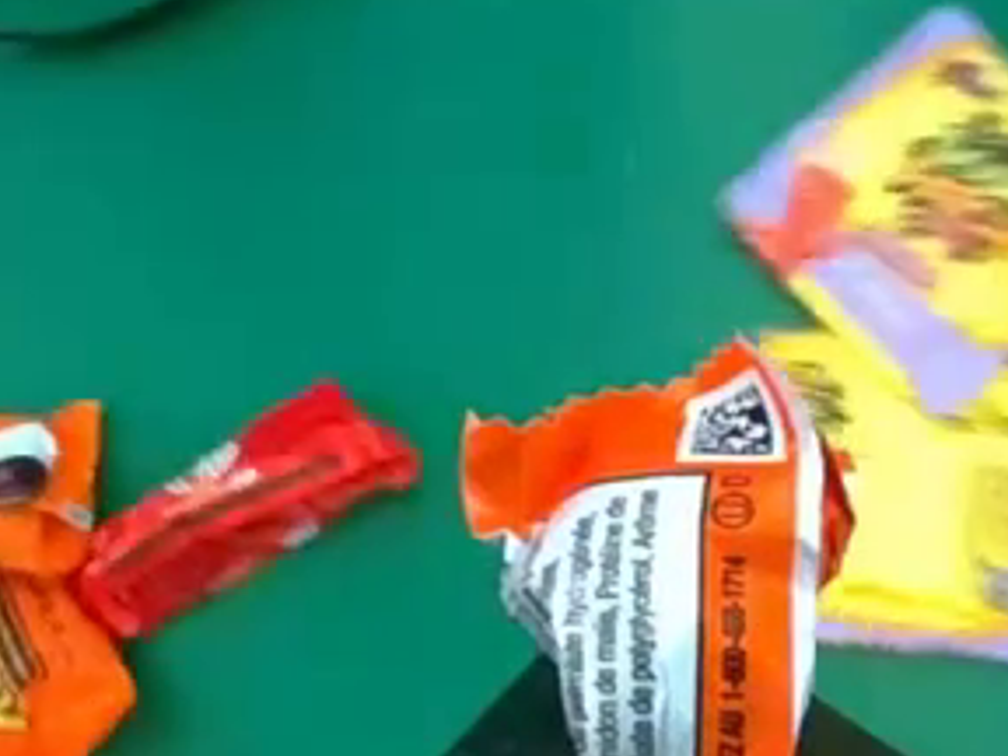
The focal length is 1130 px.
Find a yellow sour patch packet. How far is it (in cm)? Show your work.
Position in the image: (960, 477)
Edge pixels: (893, 649), (921, 409)
Size in the image = sqrt((921 - 893)^2 + (649 - 409)^2) = 242 px
Real size ≈ 5.8 cm
Distance = focal length * real size / size in the image = 1130 * 5.8 / 242 = 27.1 cm
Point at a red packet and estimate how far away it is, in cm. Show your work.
Position in the image: (313, 456)
Edge pixels: (79, 593), (375, 428)
Size in the image = sqrt((375 - 79)^2 + (593 - 428)^2) = 339 px
Real size ≈ 8.3 cm
Distance = focal length * real size / size in the image = 1130 * 8.3 / 339 = 27.7 cm
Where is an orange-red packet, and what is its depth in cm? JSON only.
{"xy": [656, 495], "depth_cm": 8.8}
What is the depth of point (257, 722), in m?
0.28
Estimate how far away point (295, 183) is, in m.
0.31
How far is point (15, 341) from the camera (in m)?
0.31
